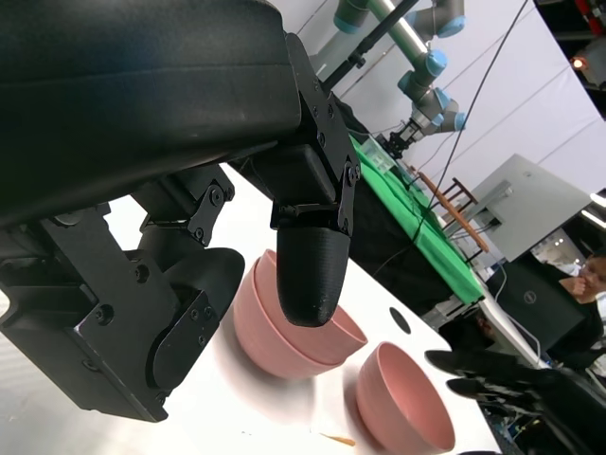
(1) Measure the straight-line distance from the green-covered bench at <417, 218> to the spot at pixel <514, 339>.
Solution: Approx. 60.2 cm
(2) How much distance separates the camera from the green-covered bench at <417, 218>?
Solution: Approx. 113.1 cm
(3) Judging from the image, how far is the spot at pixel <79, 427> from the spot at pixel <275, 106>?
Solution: Approx. 20.3 cm
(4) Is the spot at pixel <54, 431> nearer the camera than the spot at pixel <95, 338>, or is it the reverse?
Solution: The spot at pixel <95, 338>
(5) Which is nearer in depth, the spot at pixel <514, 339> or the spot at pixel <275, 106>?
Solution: The spot at pixel <275, 106>
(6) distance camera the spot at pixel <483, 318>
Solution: Approx. 150.3 cm
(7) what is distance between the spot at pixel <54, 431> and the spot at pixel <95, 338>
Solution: Approx. 15.6 cm
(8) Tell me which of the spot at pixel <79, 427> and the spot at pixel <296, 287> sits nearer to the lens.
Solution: The spot at pixel <296, 287>
